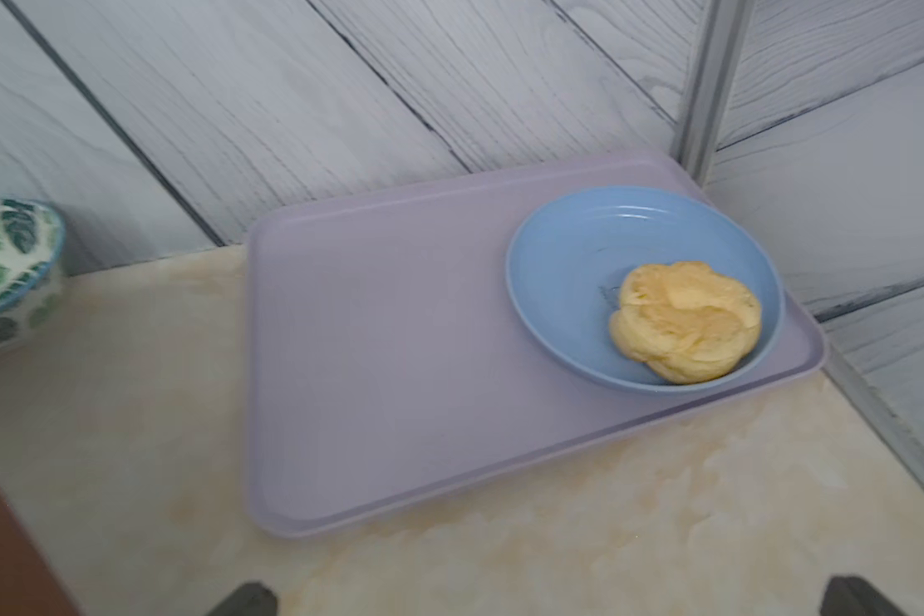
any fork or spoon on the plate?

No

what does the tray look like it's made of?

Plastic, by the look of it

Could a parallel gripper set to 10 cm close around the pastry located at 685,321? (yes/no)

Yes.

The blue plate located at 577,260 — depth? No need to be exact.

Roughly 42 cm.

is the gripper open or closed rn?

Open, fingertips wide apart

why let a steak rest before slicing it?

Resting helps the meat hold on to its juices when you cut it.

